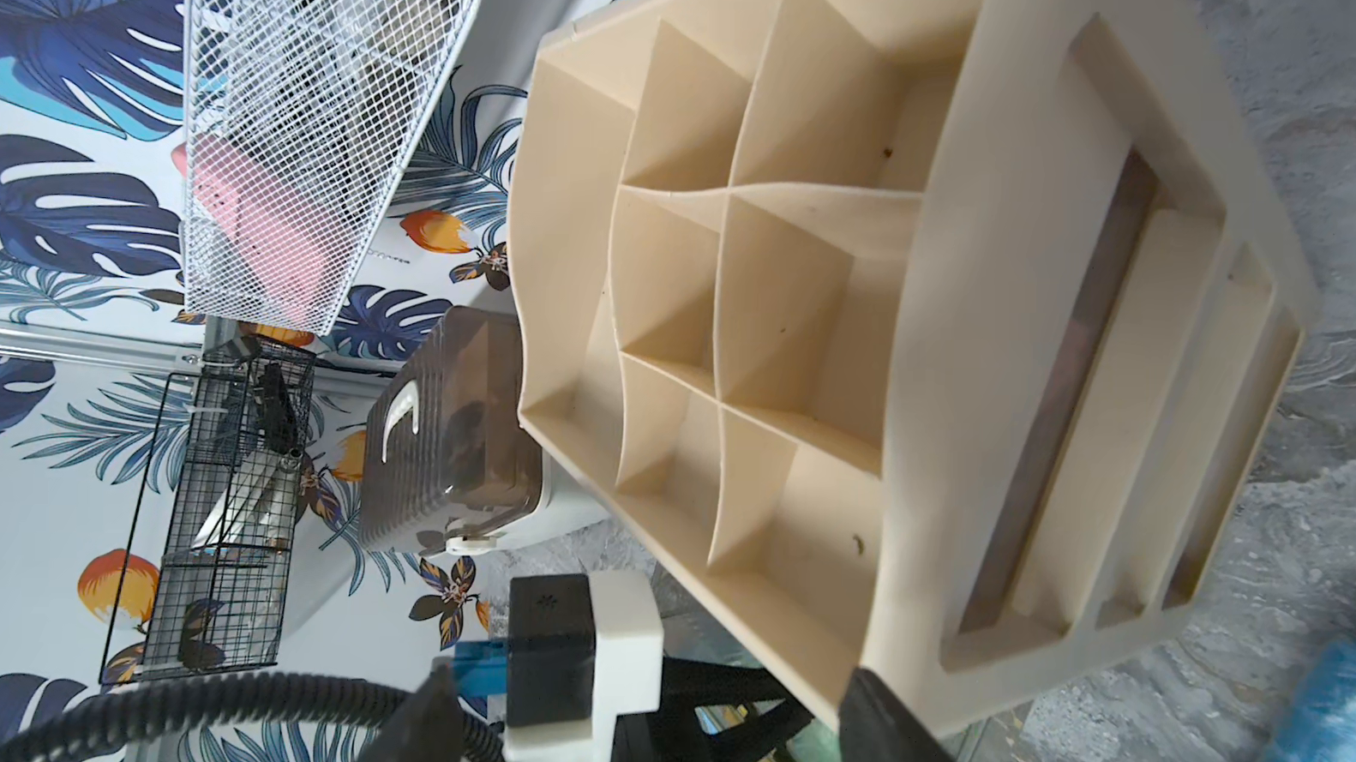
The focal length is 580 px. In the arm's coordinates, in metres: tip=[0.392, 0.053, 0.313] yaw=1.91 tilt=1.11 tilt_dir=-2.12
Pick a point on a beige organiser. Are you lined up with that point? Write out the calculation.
Beige organiser: pixel (916, 297)
Going straight down, the gripper lands at: (1156, 624)
Error right in the image: about 0.041 m, after correcting for the viewing angle (in raw pixels, the point is left of the landing spot)
Error up in the image: about 0.061 m
Image right, in the arm's axes = (cos(yaw), sin(yaw)) = (cos(1.91), sin(1.91)) = (-0.333, 0.943)
Image up, in the arm's axes = (-sin(yaw), cos(yaw)) = (-0.943, -0.333)
Move = error right * image right + error up * image up = 0.041 * (-0.333, 0.943) + 0.061 * (-0.943, -0.333) = (-0.071, 0.018) m
New position = tip + move = (0.392, 0.053) + (-0.071, 0.018) = (0.321, 0.071) m
Length of the move = sqrt((-0.071)^2 + 0.018^2) = 0.073 m
Lined up (within 0.02 m)? 0.073 >= 0.02, so no
